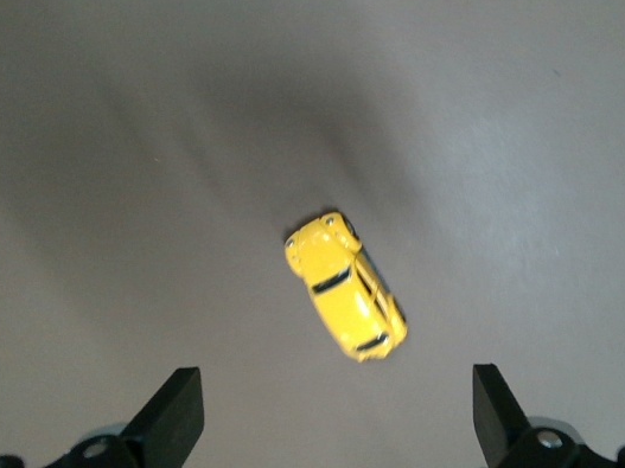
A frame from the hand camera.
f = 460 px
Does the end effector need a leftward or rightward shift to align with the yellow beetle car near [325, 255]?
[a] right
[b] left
b
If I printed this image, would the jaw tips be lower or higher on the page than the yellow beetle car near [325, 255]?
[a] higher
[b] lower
b
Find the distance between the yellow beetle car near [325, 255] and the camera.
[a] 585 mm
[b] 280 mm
b
